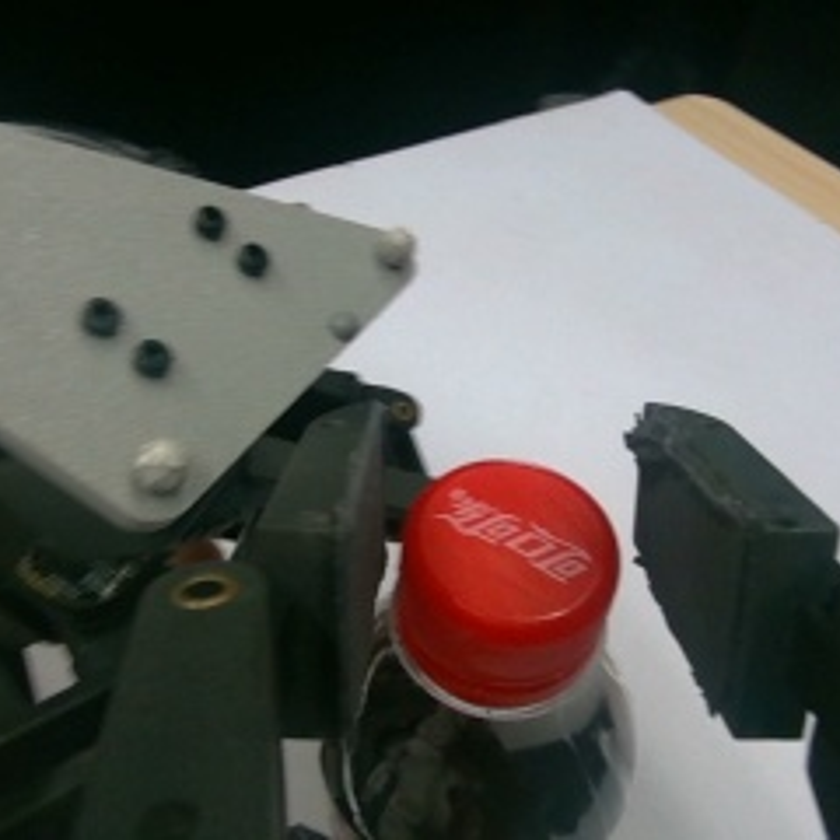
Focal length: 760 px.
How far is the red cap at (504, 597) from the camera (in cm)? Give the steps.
Real size ≈ 2.9 cm
Opposite edges: (490, 704), (523, 465)
Size in the image = √((523 − 490)² + (704 − 465)²) = 241 px
Depth = focal length × real size / size in the image = 760 × 2.9 / 241 = 9.1 cm
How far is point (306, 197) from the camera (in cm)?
47.6
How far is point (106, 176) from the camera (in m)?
0.101
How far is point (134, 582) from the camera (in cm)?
12.8
